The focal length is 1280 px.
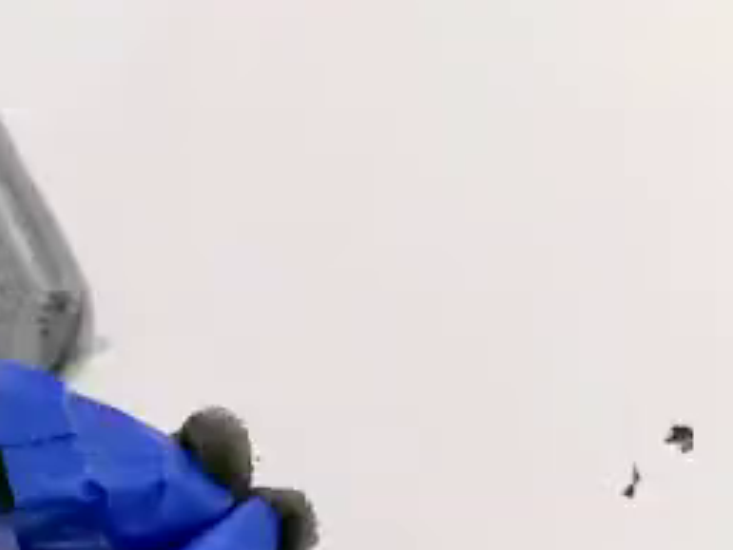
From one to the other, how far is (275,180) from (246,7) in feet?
0.169

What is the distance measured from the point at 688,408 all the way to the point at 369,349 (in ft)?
0.179

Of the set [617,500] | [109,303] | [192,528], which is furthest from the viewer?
[109,303]

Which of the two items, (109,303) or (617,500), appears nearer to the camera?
(617,500)

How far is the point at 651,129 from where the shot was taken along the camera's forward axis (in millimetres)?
202

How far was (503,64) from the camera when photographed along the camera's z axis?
8.89 inches

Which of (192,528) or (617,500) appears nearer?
(192,528)

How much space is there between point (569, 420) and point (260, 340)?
0.061 m

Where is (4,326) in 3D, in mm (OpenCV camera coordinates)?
(-70, 10, 248)

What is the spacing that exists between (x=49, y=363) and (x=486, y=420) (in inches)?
3.59

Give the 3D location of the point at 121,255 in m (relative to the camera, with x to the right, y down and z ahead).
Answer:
(-0.047, -0.004, 0.249)

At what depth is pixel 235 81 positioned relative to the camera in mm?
261

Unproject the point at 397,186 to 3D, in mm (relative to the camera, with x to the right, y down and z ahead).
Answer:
(5, -15, 222)

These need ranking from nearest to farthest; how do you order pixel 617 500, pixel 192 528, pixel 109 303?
pixel 192 528
pixel 617 500
pixel 109 303

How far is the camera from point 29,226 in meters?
0.264

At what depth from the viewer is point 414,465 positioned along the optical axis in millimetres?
189

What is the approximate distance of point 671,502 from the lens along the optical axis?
166 millimetres

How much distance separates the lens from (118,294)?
0.794ft

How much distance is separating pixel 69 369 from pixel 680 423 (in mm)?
117

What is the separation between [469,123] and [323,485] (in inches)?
2.69

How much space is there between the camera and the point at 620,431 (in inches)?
6.90

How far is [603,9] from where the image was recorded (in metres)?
0.221
